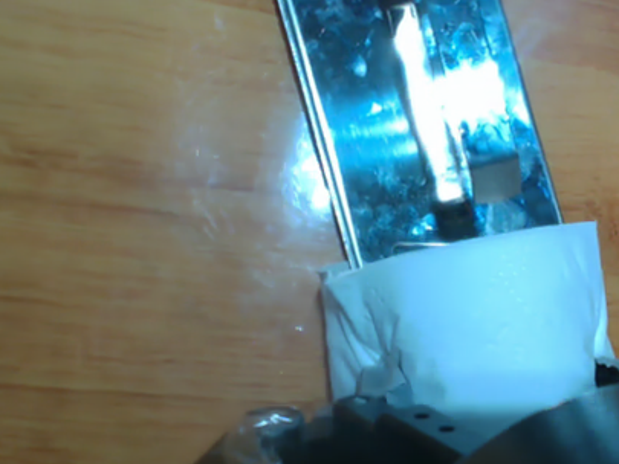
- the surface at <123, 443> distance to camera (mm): 310
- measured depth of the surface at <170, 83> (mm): 323
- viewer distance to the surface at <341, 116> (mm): 313
